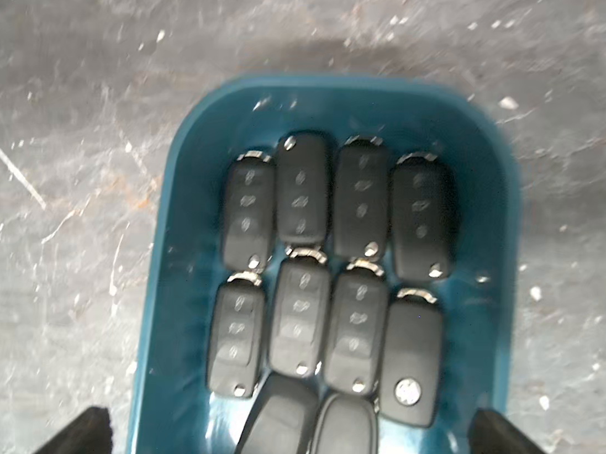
The gripper tips — how far from the fob @ x=361, y=180? Reply in plain English. 14.4 centimetres.
Does the black car key @ x=409, y=383 lie left or right of the jaws? Reply in plain English. Looks like right.
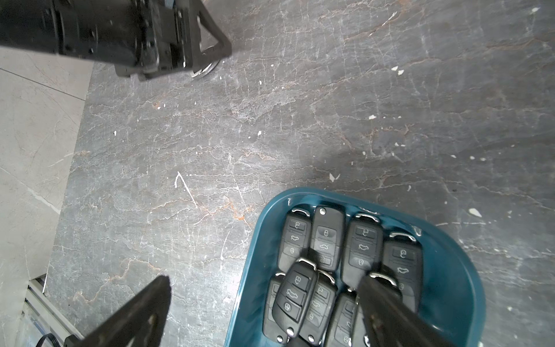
The gripper tips — how far from the black car key @ x=295, y=235? Reply in plain English. 12.7 centimetres.
Does the buttoned fob @ x=316, y=318 lie left or right of the jaws? Reply in plain English. Looks like right.
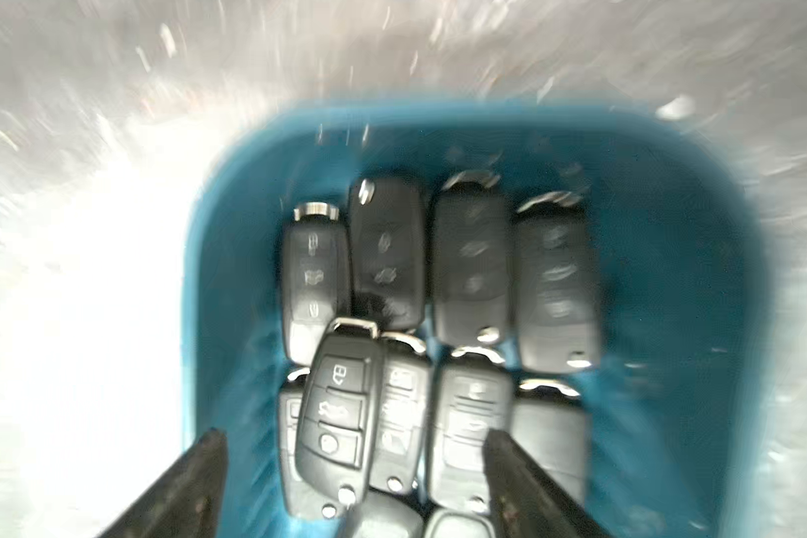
The gripper tips — how far from the fob @ x=316, y=280? Reply in plain English. 6.7 centimetres.
Does the black car key @ x=554, y=264 lie left or right of the jaws? Reply in plain English. Looks like right.
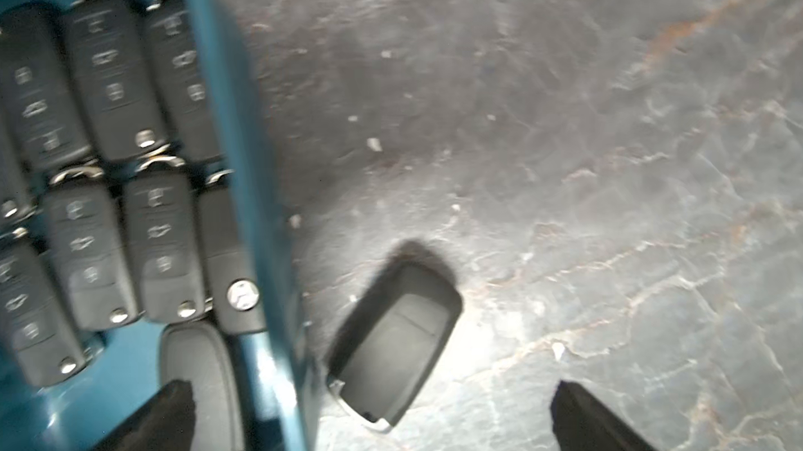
The gripper tips — how far from the fob @ x=101, y=23? Reply in plain English. 17.2 centimetres.
